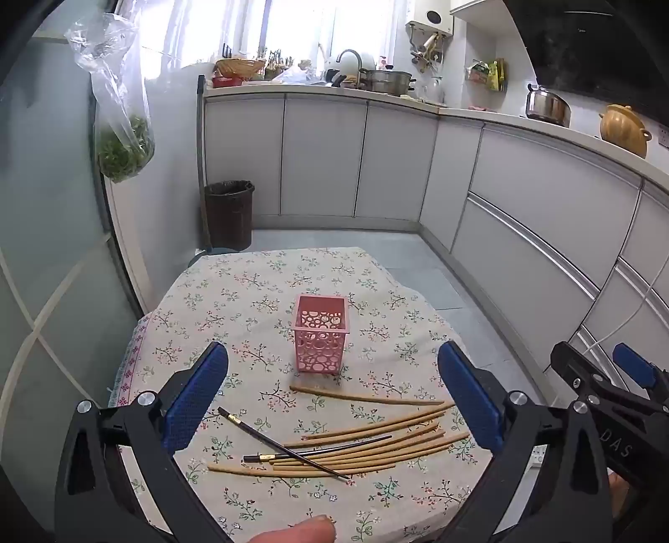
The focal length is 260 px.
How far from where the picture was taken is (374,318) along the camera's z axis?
0.507 metres

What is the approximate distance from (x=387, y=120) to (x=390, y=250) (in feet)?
2.286

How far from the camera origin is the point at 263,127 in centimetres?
107.6

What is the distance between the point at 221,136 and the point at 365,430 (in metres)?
1.321

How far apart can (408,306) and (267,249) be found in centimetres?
86.3

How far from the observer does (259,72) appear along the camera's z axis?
1.296m

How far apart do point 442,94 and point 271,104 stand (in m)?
1.242

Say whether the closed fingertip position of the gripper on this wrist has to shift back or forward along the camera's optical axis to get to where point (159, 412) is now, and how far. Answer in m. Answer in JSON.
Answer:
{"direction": "back", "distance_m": 0.071}

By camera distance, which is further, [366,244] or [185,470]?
[366,244]

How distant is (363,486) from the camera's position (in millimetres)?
237

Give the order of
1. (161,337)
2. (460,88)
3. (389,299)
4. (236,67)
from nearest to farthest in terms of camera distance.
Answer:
(161,337) < (389,299) < (236,67) < (460,88)

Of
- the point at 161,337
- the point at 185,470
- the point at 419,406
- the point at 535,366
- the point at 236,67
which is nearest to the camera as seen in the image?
the point at 185,470

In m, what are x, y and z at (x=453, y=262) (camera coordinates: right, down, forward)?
(0.579, -0.057, 1.165)

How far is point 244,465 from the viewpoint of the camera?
245mm

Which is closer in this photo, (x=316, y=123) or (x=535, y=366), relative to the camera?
(x=535, y=366)

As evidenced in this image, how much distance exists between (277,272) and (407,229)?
1.128m

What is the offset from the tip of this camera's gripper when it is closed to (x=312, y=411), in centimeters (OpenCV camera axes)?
(-3.2, 16.2, 20.0)

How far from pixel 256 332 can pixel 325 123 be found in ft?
3.548

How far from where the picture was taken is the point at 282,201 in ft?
4.328

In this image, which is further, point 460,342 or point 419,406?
point 460,342

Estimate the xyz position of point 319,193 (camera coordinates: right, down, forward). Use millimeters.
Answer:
(-83, -428, 1325)

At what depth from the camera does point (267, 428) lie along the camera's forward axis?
298 mm

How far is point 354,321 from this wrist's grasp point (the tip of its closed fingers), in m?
0.370

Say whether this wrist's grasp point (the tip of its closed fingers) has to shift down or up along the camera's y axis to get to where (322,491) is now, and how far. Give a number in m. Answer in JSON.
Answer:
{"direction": "down", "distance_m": 0.231}

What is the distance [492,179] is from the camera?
32.81 inches

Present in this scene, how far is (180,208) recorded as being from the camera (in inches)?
35.38

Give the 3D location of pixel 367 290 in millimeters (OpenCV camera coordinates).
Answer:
(72, 37, 563)
